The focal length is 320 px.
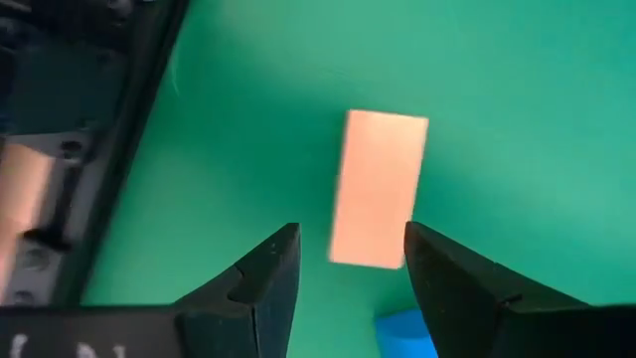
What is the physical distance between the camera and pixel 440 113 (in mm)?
127

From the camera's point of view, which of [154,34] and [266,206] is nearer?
[154,34]

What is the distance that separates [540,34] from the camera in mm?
119

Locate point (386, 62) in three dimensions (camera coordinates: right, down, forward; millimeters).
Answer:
(25, -46, 123)

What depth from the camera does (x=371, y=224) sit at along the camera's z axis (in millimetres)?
123

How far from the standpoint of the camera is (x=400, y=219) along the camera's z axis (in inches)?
4.74

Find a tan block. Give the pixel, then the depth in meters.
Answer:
[378,189], 0.119 meters

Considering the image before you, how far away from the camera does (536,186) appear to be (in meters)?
0.132

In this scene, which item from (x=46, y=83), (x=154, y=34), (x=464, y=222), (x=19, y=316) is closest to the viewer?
(x=19, y=316)

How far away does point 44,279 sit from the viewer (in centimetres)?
12.7

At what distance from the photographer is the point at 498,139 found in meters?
0.128

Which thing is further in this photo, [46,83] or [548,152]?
[548,152]

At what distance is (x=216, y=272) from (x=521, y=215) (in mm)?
135

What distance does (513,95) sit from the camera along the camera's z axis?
0.124 m

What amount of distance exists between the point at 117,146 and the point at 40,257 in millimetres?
55

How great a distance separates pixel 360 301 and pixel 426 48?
11.0 centimetres

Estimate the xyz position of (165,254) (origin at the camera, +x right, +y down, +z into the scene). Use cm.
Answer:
(-7.0, 3.3, 14.5)

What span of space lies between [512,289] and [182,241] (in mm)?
129
